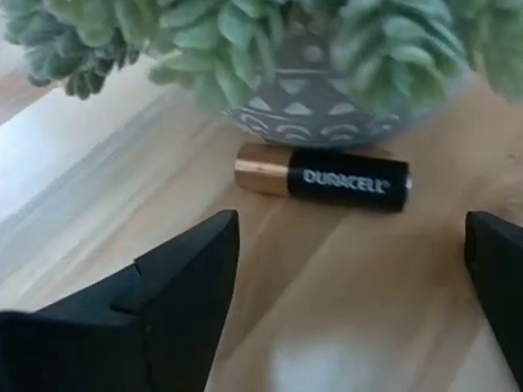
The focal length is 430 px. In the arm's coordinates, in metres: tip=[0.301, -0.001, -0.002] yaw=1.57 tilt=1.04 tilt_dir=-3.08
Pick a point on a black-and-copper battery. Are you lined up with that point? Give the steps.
Black-and-copper battery: pixel (323, 176)
Spot straight below the gripper: (353, 239)
Gap right in the image ≈ -0.007 m
Gap up in the image ≈ 0.013 m
Image right, in the arm's axes = (cos(yaw), sin(yaw)) = (cos(1.57), sin(1.57)) = (0.001, 1.000)
Image up, in the arm's axes = (-sin(yaw), cos(yaw)) = (-1.000, 0.001)
Move = gap right × image right + gap up × image up = -0.007 × (0.001, 1.000) + 0.013 × (-1.000, 0.001) = (-0.013, -0.007) m
Target = tip + move = (0.301, -0.001) + (-0.013, -0.007) = (0.288, -0.008) m
Distance to move = √((-0.013)² + (-0.007)²) = 0.015 m
Lined up (within 0.02 m)? 0.015 < 0.02, so yes
